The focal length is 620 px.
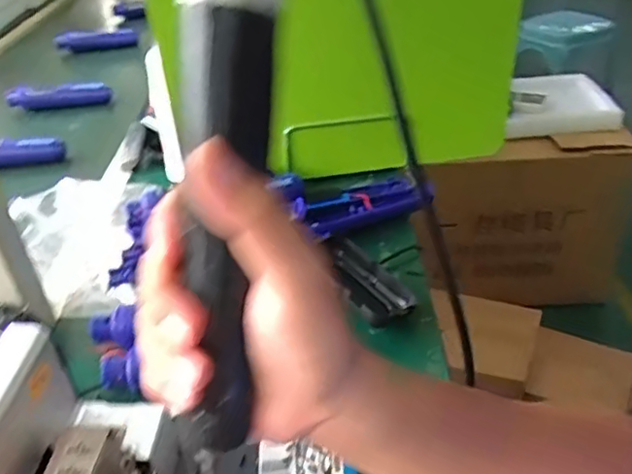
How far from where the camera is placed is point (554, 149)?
53.67 inches

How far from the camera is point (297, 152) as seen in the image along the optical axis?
28.88 inches

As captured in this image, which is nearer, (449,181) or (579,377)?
(579,377)

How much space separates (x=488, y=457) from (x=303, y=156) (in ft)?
1.61

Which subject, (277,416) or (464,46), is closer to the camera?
(277,416)

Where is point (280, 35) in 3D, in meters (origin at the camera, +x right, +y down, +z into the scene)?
(-0.042, -0.236, 0.726)

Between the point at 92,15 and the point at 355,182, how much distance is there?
0.99 m

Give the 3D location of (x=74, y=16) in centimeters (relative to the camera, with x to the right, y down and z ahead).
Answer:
(-55.8, -50.7, 143.1)

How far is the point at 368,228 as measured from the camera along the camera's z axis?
66.0 cm

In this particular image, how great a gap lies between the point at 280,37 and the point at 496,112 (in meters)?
0.58

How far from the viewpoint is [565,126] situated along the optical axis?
1449 mm

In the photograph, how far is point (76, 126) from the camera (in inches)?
39.33

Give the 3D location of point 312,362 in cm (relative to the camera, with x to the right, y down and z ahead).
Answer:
(-0.1, 4.9, 24.3)

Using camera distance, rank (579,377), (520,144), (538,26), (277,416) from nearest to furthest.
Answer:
(277,416), (579,377), (520,144), (538,26)

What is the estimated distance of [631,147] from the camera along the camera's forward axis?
1326 millimetres

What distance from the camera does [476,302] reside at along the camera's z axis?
1268 mm

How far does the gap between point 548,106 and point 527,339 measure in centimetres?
57.2

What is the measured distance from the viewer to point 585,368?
1.25 metres

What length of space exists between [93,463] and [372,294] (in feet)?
0.98

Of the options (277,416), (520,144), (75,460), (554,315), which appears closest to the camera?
(277,416)

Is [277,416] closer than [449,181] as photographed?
Yes

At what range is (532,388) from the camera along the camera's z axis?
1158 mm

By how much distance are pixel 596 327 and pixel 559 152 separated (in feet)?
1.60
